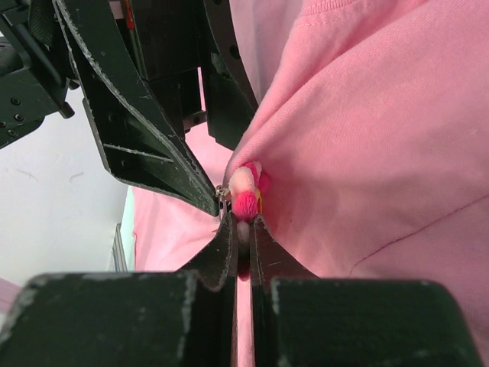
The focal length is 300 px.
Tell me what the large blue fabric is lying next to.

The large fabric is pink, not blue, and it lies next to black gripper parts.

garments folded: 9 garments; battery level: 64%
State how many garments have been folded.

9 garments have been folded.

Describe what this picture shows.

A close-up wrist-camera view shows black gripper fingers near a small pink and white object against a large piece of pink fabric, with another black mechanical gripper at the upper left.

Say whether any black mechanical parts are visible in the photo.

Yes, black mechanical parts are visible.

